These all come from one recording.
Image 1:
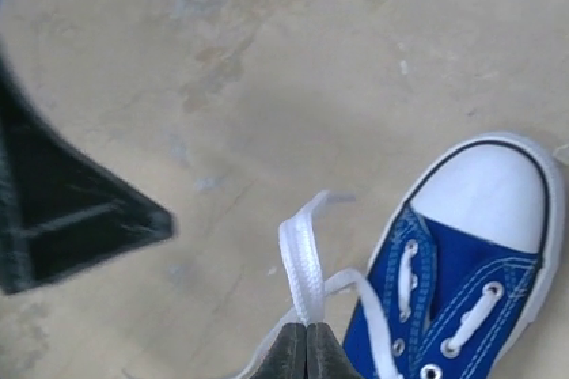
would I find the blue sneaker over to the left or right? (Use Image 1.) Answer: right
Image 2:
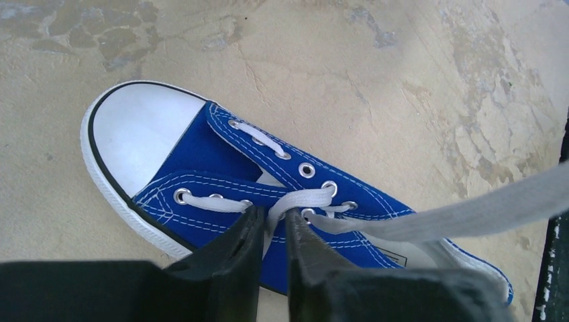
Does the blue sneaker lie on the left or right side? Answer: left
